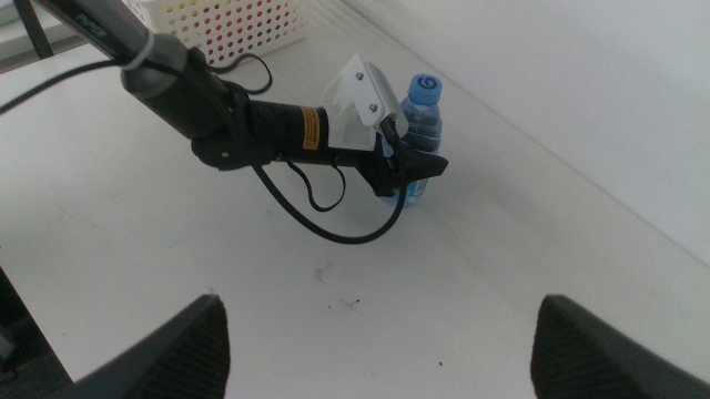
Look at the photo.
Operator question: is the bottle seen at (419, 104) to the gripper's left in this view? no
Give the along-axis distance from the fingertip plane to the bottle seen at (419, 104). Use centimeters. 37.5
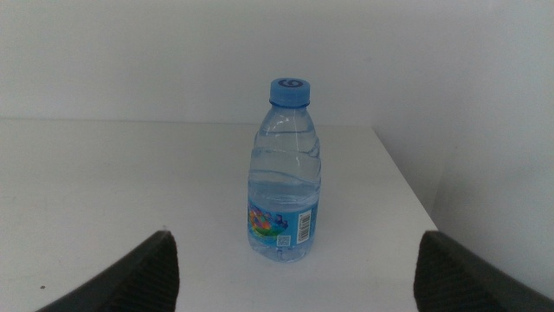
Give the along-axis distance from the fingertip plane to the bottle seen at (286, 163). Use centimeters. 20.1
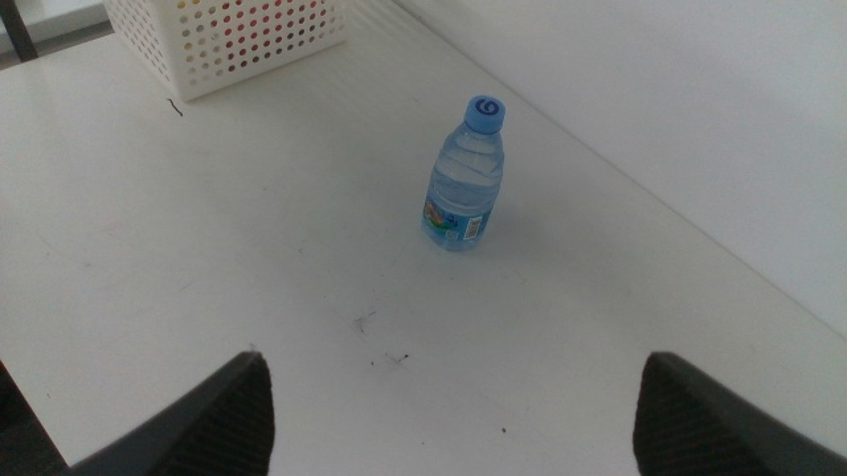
Give the along-axis distance from the fingertip plane to the bottle seen at (466, 176). Use centimeters. 39.6
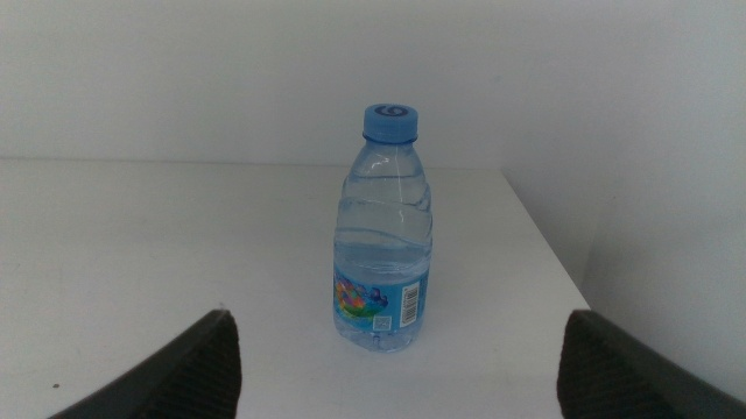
Give the along-axis distance from the fingertip plane to the bottle seen at (385, 215). Use centimeters. 20.1
